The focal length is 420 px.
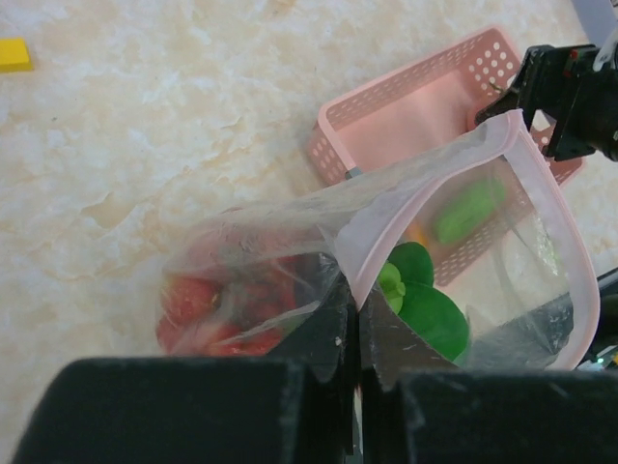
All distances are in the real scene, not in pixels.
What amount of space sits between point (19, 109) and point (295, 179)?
0.252 metres

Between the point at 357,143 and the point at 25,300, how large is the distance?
346 millimetres

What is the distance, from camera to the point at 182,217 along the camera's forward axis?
0.411m

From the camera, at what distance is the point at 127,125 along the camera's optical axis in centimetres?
41.7

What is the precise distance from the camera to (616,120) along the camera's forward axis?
29.8 cm

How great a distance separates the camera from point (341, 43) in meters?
0.511

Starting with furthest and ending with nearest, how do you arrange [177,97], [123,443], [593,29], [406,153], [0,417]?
1. [593,29]
2. [406,153]
3. [177,97]
4. [0,417]
5. [123,443]

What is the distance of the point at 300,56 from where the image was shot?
0.490 meters

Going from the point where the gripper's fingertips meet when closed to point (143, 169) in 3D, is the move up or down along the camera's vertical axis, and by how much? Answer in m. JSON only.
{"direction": "up", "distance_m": 0.078}

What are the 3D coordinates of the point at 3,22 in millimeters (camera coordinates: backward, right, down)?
(-408, -274, -189)

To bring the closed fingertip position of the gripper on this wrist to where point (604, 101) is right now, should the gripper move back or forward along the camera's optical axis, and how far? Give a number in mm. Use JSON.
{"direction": "forward", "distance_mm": 158}

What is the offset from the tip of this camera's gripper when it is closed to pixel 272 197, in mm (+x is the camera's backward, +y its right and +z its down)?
(-290, -53, -55)

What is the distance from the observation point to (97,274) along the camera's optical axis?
0.379m

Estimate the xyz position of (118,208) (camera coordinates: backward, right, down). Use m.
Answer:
(-0.397, -0.170, -0.021)

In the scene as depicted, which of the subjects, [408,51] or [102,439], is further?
[408,51]

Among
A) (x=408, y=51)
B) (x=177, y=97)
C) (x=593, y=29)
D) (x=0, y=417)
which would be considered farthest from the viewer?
(x=593, y=29)

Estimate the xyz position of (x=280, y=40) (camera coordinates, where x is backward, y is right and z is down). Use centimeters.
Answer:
(-48.8, -3.2, -22.2)

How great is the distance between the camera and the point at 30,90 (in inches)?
15.76

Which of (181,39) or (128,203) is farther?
(181,39)

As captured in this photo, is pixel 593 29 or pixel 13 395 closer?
pixel 13 395

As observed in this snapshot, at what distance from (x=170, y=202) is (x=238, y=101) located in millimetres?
133

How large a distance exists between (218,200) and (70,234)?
128 millimetres

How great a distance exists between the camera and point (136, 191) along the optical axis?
15.92 inches

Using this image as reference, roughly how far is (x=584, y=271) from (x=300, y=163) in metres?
0.319

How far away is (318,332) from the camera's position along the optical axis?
94 millimetres

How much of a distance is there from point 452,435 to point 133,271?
395 millimetres

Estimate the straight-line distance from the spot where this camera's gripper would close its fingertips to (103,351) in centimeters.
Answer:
29.9
